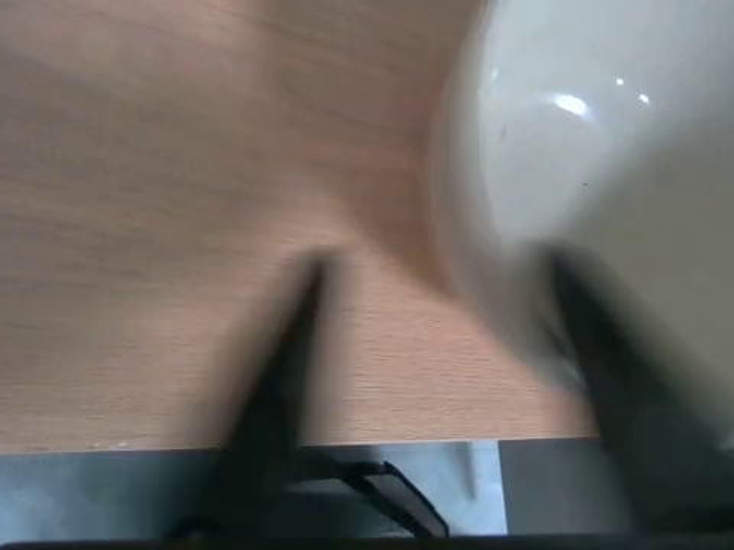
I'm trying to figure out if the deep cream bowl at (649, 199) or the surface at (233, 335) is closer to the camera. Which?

surface at (233, 335)

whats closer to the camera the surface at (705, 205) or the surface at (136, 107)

surface at (136, 107)

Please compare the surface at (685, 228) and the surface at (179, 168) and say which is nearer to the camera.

surface at (179, 168)

